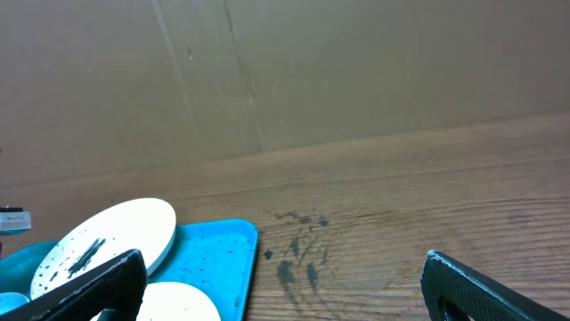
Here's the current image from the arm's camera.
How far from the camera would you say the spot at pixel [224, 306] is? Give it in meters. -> It's about 0.301 m away.
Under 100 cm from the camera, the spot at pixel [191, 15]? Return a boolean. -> True
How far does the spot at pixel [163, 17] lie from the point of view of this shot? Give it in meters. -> About 0.551 m from the camera.
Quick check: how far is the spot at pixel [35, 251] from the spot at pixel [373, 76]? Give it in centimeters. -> Estimated: 65.0 cm.
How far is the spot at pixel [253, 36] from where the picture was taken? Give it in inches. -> 21.3 in, roughly.
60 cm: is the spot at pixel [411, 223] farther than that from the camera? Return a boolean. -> False
